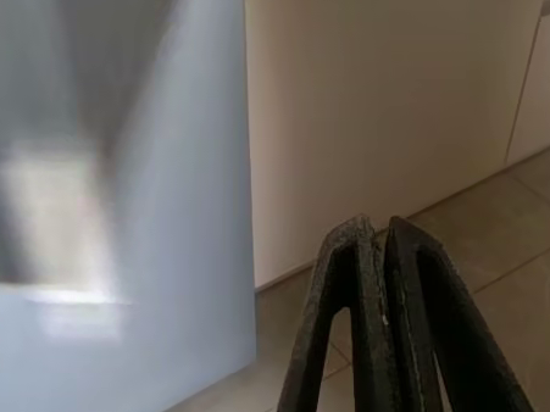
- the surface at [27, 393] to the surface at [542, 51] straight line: 103 centimeters
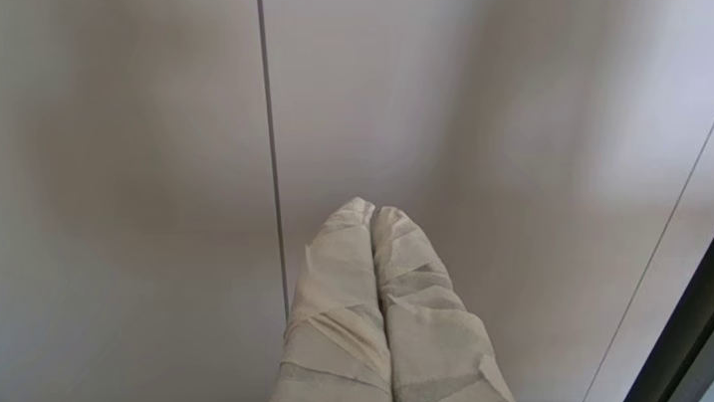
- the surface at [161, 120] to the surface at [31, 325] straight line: 37 centimeters
